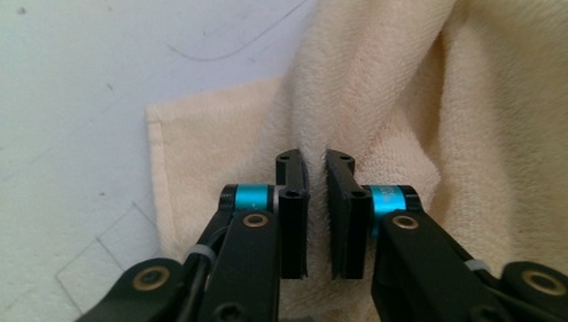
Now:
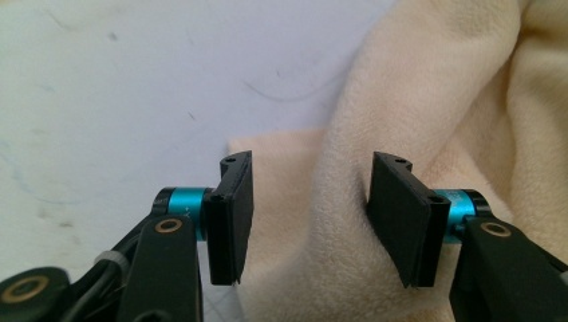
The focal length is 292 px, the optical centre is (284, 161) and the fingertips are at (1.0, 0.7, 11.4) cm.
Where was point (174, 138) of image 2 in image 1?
[91, 112]
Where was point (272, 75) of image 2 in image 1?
[198, 36]
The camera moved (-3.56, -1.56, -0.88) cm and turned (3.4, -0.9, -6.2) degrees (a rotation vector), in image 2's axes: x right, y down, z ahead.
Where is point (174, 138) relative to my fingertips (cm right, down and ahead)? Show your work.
In image 1: (91, 112)
Lens distortion: small
Without the rotation = (91, 112) rotated by (-3.4, 0.9, 6.2) degrees = (105, 110)
Shift in x = 105 - 174 = -69 px
Pixels from centre = 105 - 284 = -179 px
Depth = (focal length · move right - pixels from centre · move ahead) / shift = (292 · (-3.56) - (-179) · (-0.88)) / (-69) = (-1039.52 - 157.52) / (-69) = -1197.04 / (-69) = 17.3 cm
Right of the camera = (x - centre x) · depth / focal length = (174 - 284) · 17.3 / 292 = -6.5 cm
Down from the camera = (y - centre y) · depth / focal length = (138 - 161) · 17.3 / 292 = -1.4 cm
Offset = (right, down, depth) - fingertips = (-6.5, -1.4, 17.3) - (1.0, 0.7, 11.4) = (-7.5, -2.1, 5.9) cm
Between the fingers? no
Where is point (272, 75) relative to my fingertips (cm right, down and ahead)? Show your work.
In image 1: (198, 36)
Lens distortion: small
Without the rotation = (198, 36) rotated by (-3.4, 0.9, 6.2) degrees = (218, 48)
Shift in x = 218 - 272 = -54 px
Pixels from centre = 218 - 284 = -66 px
Depth = (focal length · move right - pixels from centre · move ahead) / shift = (292 · (-3.56) - (-66) · (-0.88)) / (-54) = (-1039.52 - 58.08) / (-54) = -1097.6 / (-54) = 20.3 cm
Right of the camera = (x - centre x) · depth / focal length = (272 - 284) · 20.3 / 292 = -0.8 cm
Down from the camera = (y - centre y) · depth / focal length = (75 - 161) · 20.3 / 292 = -6.0 cm
Offset = (right, down, depth) - fingertips = (-0.8, -6.0, 20.3) - (1.0, 0.7, 11.4) = (-1.8, -6.7, 8.9) cm
Between the fingers? no
